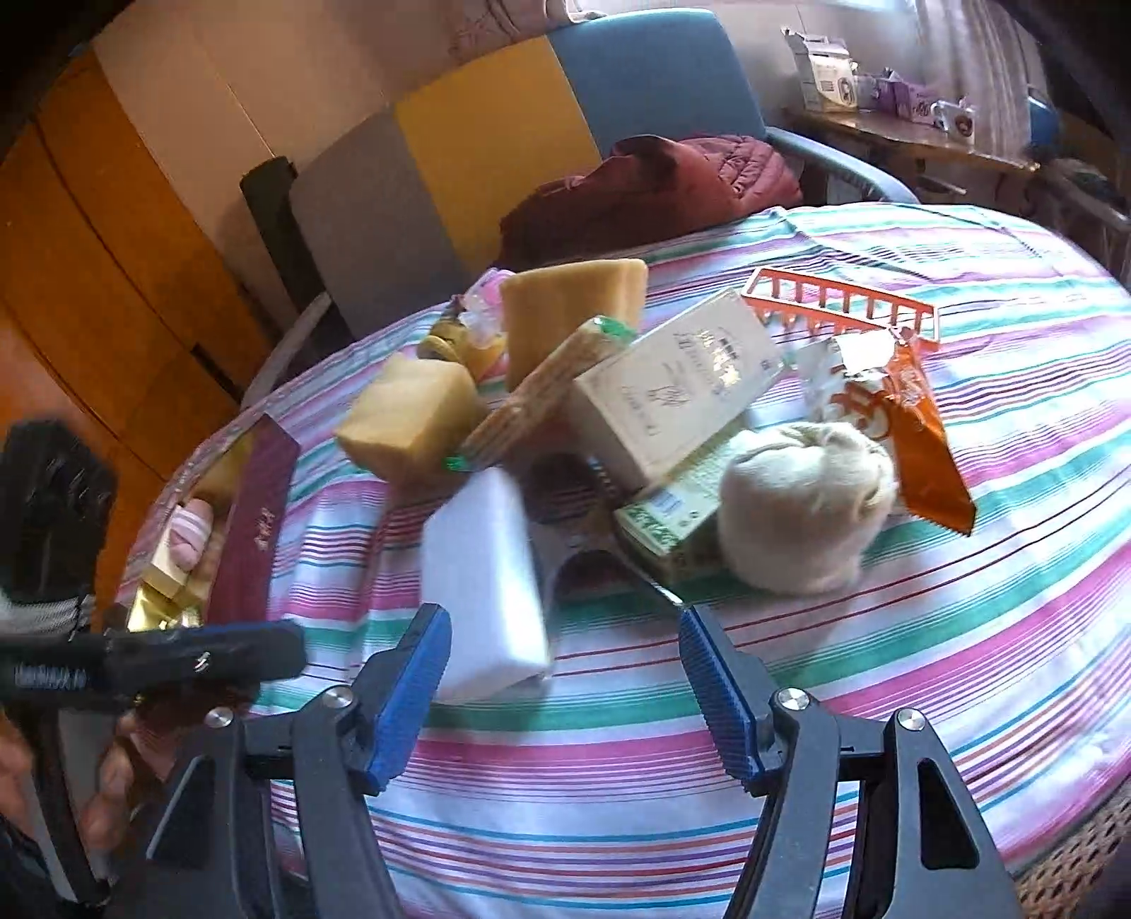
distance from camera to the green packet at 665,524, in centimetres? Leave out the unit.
17.4

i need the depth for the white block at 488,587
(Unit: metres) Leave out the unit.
0.175

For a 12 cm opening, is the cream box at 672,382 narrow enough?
Yes.

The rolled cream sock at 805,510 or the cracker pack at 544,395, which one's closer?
rolled cream sock

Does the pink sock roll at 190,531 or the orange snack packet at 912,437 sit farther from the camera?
pink sock roll

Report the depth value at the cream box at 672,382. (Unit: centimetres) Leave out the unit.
18.8

